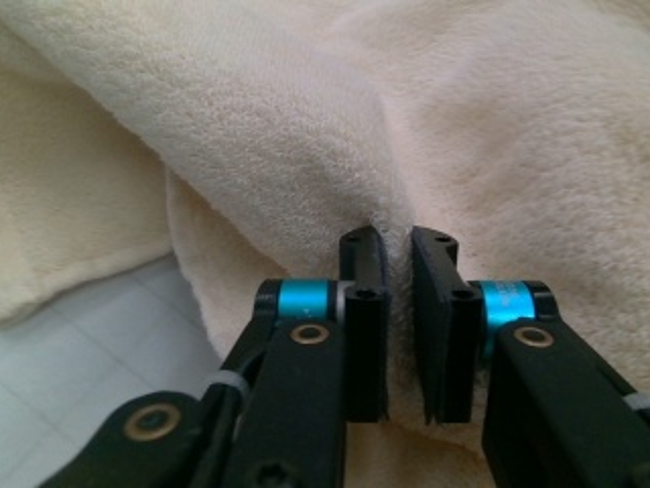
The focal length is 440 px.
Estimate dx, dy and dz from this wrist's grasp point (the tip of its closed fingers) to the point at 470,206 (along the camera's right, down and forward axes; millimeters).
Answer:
(33, -20, 34)

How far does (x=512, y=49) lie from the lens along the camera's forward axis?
6.34 inches

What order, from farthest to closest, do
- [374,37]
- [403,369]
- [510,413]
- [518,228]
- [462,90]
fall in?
[374,37] > [462,90] > [518,228] > [403,369] > [510,413]

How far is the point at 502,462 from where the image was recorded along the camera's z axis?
0.067 meters

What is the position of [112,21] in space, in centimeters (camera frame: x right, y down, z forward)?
(-5.5, -5.8, 11.7)

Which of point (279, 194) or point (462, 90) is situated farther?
point (462, 90)

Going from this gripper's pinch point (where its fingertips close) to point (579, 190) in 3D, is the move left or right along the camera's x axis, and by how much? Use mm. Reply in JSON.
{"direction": "right", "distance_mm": 54}

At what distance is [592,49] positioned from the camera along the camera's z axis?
5.87 inches

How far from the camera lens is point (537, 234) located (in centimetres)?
12.2

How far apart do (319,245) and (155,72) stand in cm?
6.1

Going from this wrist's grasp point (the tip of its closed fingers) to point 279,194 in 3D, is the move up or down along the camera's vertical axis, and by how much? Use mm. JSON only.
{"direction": "up", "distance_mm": 20}

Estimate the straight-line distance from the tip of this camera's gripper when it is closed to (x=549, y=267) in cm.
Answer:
4.5

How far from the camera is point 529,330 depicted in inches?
2.76

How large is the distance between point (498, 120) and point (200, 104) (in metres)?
0.100

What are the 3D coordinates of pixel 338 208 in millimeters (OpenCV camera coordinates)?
(3, -9, 110)

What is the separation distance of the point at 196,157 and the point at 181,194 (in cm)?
4.0

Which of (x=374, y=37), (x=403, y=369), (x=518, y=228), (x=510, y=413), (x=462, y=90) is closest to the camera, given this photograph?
(x=510, y=413)

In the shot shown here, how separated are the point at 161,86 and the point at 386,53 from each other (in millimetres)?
102

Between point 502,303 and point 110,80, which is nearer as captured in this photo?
point 502,303

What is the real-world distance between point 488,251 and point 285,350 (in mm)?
89

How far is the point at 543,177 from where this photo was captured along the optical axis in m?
0.128

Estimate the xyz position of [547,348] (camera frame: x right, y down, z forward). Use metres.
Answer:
(0.034, 0.016, 0.065)

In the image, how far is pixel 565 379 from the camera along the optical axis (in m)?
0.059

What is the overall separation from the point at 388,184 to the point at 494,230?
0.045m

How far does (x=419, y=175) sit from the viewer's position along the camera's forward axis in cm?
15.9

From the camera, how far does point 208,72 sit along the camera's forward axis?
0.116 meters

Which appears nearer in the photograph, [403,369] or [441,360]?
[441,360]
